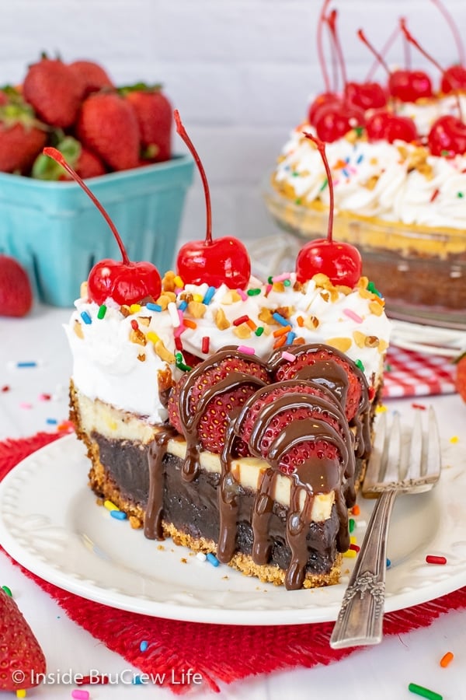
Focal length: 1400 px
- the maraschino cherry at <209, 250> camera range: 44.6 centimeters
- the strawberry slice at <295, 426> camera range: 38.3 centimeters
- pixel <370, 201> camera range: 57.8 centimeters
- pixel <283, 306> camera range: 45.0 centimeters
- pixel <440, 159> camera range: 57.9 centimeters
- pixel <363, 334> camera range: 43.8 centimeters
